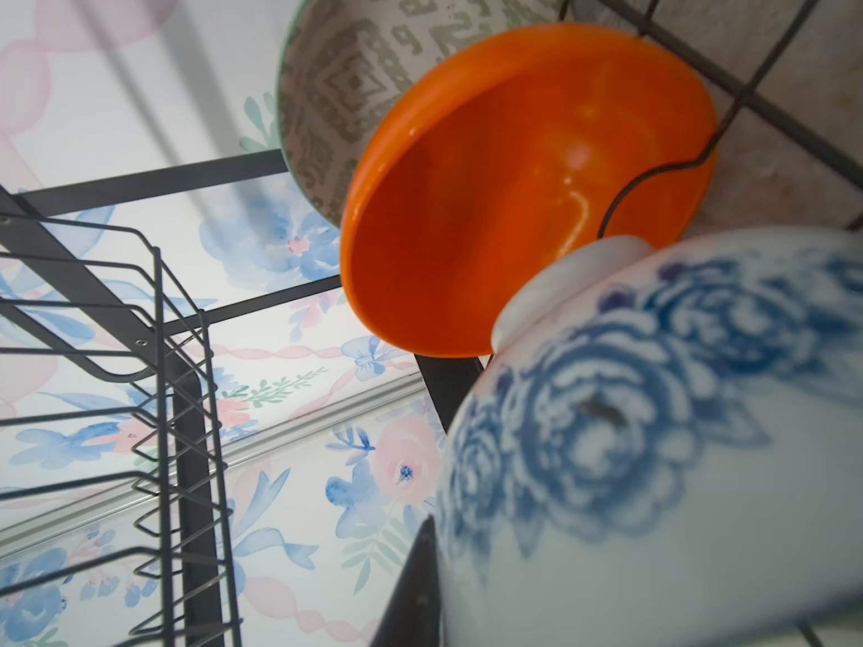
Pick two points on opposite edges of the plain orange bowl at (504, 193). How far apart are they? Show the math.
Actual span ≈ 9.8 cm
Edges: (342, 281), (692, 71)
Span in the image = √((692 - 342)² + (281 - 71)²) = 408 px
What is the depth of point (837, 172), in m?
0.09
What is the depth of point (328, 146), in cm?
16.6
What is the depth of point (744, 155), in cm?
11.0
